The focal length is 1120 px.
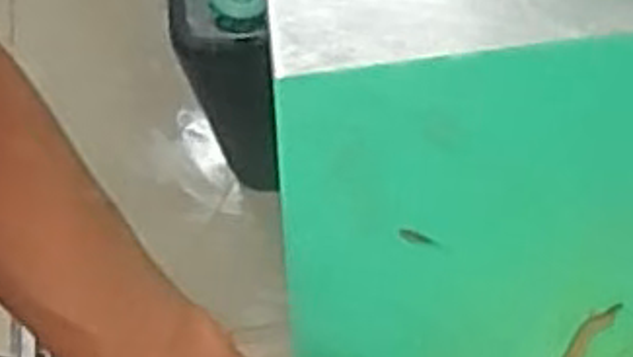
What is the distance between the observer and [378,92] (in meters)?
0.542

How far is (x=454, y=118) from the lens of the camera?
0.530m

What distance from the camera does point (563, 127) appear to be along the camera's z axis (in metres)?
0.516

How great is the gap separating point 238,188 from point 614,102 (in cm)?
101.5

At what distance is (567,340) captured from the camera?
0.471m

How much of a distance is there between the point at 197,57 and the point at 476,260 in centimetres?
77.1

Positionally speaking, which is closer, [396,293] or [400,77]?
[396,293]

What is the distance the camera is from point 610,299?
476 millimetres

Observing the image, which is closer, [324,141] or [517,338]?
[517,338]

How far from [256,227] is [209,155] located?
0.115 m

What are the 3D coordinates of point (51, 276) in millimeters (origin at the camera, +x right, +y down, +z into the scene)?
(-98, 37, 425)

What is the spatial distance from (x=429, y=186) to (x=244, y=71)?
749 mm

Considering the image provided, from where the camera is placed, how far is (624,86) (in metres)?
0.520

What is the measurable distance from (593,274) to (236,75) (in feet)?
2.761

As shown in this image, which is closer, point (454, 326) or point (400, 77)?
point (454, 326)

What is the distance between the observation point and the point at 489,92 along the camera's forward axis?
0.532 m

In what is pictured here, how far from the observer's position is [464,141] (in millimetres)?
523

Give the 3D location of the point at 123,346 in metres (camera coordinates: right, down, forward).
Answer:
(-0.073, 0.064, 0.431)

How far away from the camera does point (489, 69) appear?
539mm

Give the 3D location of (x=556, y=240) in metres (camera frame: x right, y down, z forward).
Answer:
(0.107, 0.028, 0.493)

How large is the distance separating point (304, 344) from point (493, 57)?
0.168m
